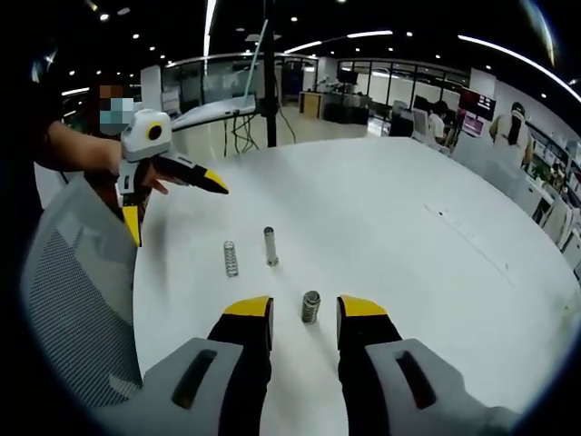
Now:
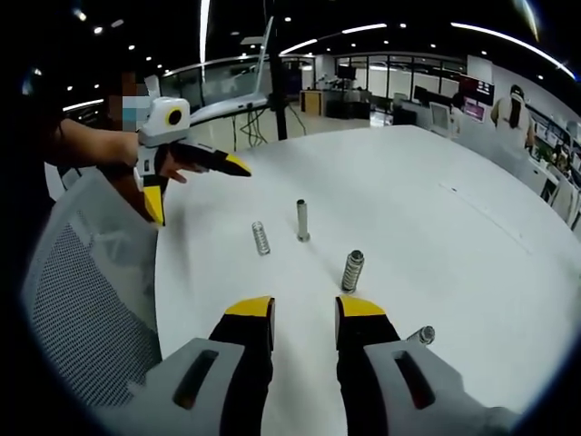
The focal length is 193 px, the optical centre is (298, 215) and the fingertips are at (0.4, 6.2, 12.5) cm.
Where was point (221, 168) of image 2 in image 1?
[199, 184]
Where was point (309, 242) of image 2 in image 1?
[277, 266]
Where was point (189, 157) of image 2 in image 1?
[170, 170]
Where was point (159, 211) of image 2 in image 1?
[135, 233]
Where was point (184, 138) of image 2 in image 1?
[165, 151]
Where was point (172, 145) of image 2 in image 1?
[153, 158]
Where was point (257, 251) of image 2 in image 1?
[225, 272]
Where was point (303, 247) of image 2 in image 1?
[271, 271]
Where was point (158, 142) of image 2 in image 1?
[139, 157]
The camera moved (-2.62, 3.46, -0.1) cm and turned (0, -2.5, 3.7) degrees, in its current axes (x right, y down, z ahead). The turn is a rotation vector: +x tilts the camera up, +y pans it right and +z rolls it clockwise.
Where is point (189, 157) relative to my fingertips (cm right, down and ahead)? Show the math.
In image 1: (170, 170)
Lens distortion: too large to triangulate
Depth ~ 25.2 cm
Right of the camera ~ -16.8 cm
Down from the camera ~ -8.8 cm
From the fingertips = (right, down, depth) - fingertips = (-16.8, -8.8, 25.2) - (0.4, 6.2, 12.5) = (-17.2, -15.0, 12.7) cm
Between the fingers? no
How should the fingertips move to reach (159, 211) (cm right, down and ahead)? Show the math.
In image 1: (135, 233)
Lens distortion: too large to triangulate
Depth ~ 17.5 cm
Right of the camera ~ -15.6 cm
Down from the camera ~ -0.4 cm
From the fingertips = (right, down, depth) - fingertips = (-15.6, -0.4, 17.5) - (0.4, 6.2, 12.5) = (-16.0, -6.6, 5.0) cm
Between the fingers? no
